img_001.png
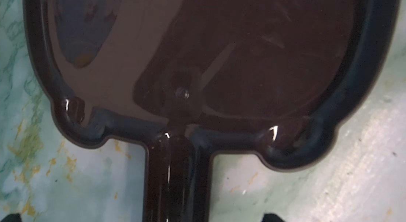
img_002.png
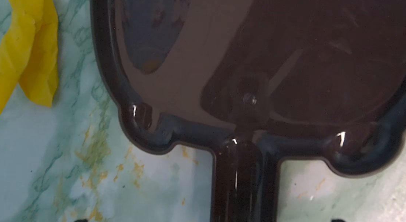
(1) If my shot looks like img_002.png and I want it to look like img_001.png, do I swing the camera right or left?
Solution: right
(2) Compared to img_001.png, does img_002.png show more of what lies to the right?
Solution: no
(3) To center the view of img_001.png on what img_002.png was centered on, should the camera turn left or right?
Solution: left
